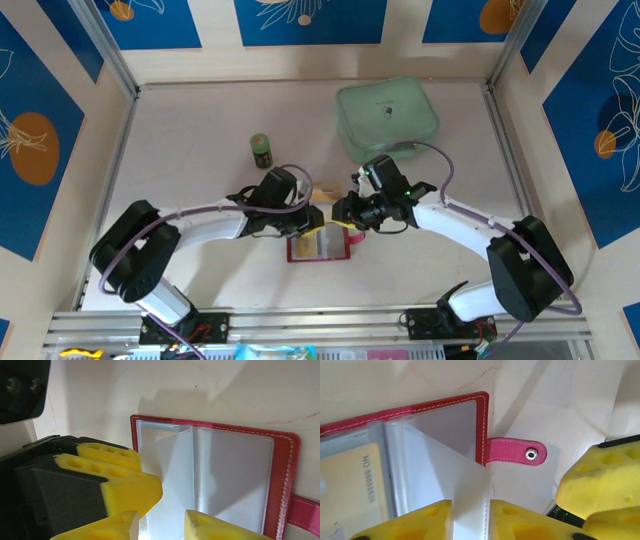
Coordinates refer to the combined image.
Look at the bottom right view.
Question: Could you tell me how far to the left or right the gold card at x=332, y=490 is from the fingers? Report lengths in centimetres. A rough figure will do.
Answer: 6 left

